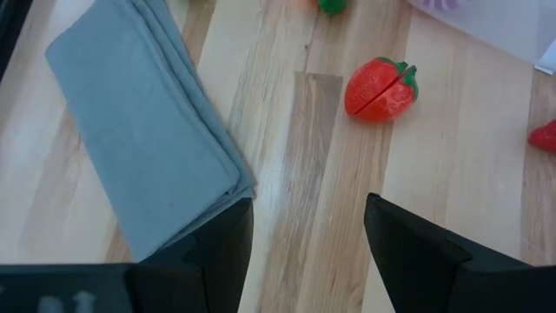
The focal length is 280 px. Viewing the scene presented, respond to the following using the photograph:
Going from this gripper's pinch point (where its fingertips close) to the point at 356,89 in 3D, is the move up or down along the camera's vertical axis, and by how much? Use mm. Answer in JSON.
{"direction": "up", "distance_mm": 67}

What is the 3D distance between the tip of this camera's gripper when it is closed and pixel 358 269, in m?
0.115

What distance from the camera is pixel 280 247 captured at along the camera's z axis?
0.212 metres

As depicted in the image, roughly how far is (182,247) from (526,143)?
232 mm

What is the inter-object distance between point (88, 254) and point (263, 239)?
0.158 meters

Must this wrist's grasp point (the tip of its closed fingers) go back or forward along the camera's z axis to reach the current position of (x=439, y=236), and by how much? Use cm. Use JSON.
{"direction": "back", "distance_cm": 3.9}

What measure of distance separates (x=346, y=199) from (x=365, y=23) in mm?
146

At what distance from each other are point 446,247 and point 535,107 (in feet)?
0.655

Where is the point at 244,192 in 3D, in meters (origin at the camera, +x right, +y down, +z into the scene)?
(-0.028, 0.026, 0.220)

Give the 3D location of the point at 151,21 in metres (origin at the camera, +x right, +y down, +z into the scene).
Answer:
(-0.123, -0.132, 0.265)

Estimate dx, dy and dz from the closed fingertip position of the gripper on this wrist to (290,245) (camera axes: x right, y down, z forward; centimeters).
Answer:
(-0.3, 4.5, 10.1)

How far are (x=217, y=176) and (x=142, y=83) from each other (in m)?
0.114

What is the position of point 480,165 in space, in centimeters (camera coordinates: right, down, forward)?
(14.0, 0.4, 19.5)

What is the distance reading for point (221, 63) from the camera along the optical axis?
0.252 meters

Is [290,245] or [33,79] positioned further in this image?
[33,79]

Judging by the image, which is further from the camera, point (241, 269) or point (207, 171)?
point (207, 171)

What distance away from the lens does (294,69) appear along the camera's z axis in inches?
9.32

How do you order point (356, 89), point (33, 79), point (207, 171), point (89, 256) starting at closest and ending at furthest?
point (356, 89)
point (207, 171)
point (89, 256)
point (33, 79)

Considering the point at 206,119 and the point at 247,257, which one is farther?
the point at 206,119

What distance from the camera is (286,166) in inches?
8.76

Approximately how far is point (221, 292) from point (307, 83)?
19.2 centimetres

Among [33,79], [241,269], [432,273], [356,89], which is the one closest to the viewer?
[432,273]

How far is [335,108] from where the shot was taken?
0.223m

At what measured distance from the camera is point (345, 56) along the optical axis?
23.0 centimetres

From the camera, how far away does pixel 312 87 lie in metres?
0.231

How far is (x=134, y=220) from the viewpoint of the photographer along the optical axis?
0.729 ft

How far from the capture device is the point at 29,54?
0.300 m
